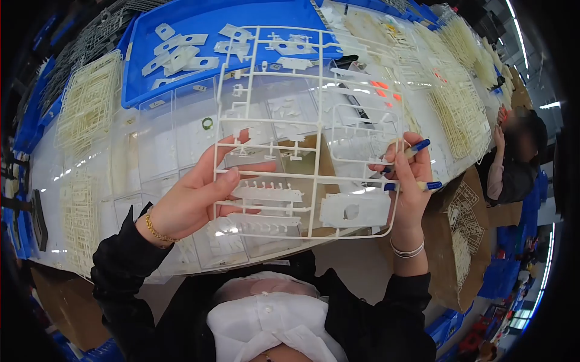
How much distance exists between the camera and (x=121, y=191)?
12.03 inches

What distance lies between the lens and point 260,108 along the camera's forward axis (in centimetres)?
39.9

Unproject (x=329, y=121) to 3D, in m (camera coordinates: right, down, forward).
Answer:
(0.106, -0.118, 0.409)

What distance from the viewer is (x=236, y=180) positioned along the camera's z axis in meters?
0.181

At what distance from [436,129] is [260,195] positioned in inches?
24.80

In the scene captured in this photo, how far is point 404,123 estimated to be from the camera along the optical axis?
44.1cm

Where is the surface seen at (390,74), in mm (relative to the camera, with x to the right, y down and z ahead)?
(346, -318, 470)

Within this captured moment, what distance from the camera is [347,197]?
0.687 feet

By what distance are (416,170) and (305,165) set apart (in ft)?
0.710

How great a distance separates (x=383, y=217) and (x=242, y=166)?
192 mm

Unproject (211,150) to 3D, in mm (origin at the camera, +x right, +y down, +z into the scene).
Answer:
(-83, -25, 202)

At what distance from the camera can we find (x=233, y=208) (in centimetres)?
22.8

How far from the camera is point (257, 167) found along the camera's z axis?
0.230 meters

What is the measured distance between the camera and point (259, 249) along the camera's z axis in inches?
13.53

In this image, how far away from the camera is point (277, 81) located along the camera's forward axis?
0.411 metres

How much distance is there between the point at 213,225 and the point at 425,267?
446 mm

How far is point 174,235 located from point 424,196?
1.059 feet
